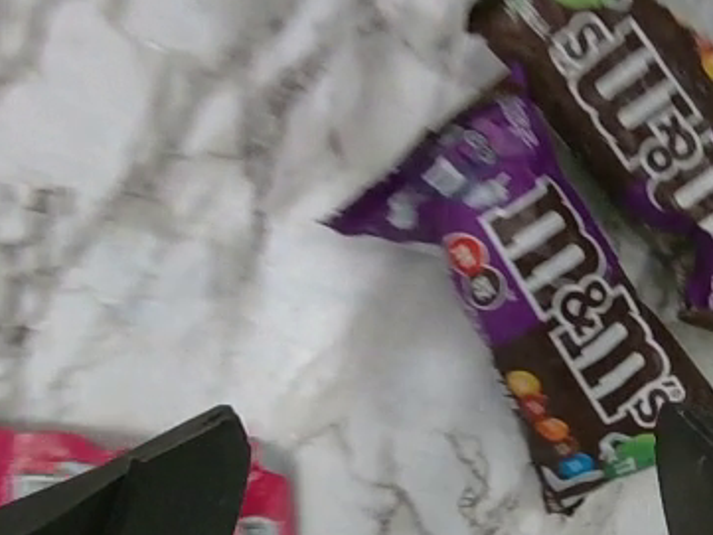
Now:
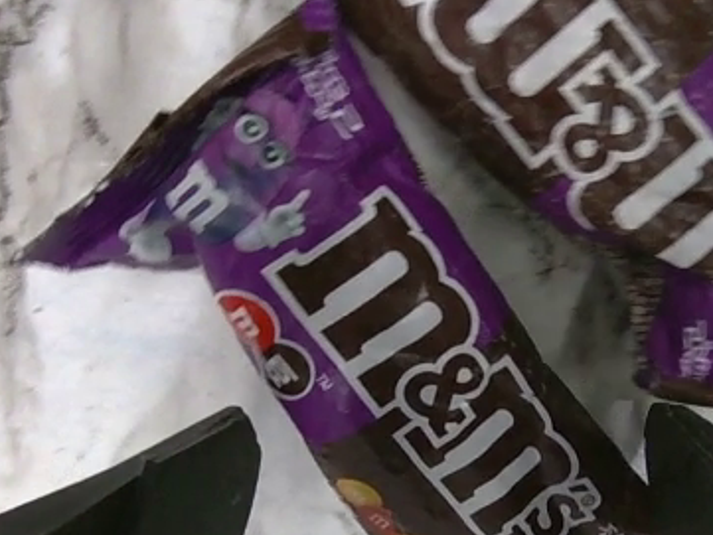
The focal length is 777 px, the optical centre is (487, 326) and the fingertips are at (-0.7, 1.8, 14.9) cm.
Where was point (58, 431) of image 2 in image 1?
[259, 355]
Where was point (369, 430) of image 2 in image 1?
[535, 332]
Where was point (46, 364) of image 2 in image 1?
[265, 304]
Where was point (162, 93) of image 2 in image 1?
[385, 127]
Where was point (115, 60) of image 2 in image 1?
[358, 105]
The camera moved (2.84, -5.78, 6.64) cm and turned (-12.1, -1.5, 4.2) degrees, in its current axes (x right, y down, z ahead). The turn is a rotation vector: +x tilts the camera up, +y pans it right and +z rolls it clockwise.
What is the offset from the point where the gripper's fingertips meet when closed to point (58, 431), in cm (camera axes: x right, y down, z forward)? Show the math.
Same point in image 1: (259, 355)
Lens distortion: small
Corrected for the turn = (259, 355) rotated by (12.1, 1.5, -4.2) degrees = (275, 206)
Shift in y = 206 - 431 = -225 px
Pixels from centre = 206 - 326 = -120 px
Depth = (focal length * move down - pixels from centre * move ahead) / shift = (777 * (-5.78) - (-120) * 6.64) / (-225) = (-4491.06 - (-796.8)) / (-225) = -3694.26 / (-225) = 16.4 cm
Right of the camera = (x - centre x) * depth / focal length = (58 - 487) * 16.4 / 777 = -9.1 cm
Down from the camera = (y - centre y) * depth / focal length = (431 - 326) * 16.4 / 777 = 2.2 cm
Offset = (right, down, depth) - fingertips = (-9.1, 2.2, 16.4) - (-0.7, 1.8, 14.9) = (-8.4, 0.4, 1.5) cm
Would closing now pinch that exact spot? no
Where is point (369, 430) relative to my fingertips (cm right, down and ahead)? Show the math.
Same point in image 1: (535, 332)
Lens distortion: small
Corrected for the turn = (535, 332) rotated by (12.1, 1.5, -4.2) degrees = (551, 161)
Shift in y = 161 - 430 = -269 px
Pixels from centre = 161 - 326 = -165 px
Depth = (focal length * move down - pixels from centre * move ahead) / shift = (777 * (-5.78) - (-165) * 6.64) / (-269) = (-4491.06 - (-1095.6)) / (-269) = -3395.46 / (-269) = 12.6 cm
Right of the camera = (x - centre x) * depth / focal length = (369 - 487) * 12.6 / 777 = -1.9 cm
Down from the camera = (y - centre y) * depth / focal length = (430 - 326) * 12.6 / 777 = 1.7 cm
Offset = (right, down, depth) - fingertips = (-1.9, 1.7, 12.6) - (-0.7, 1.8, 14.9) = (-1.2, -0.1, -2.3) cm
Would closing now pinch that exact spot? no
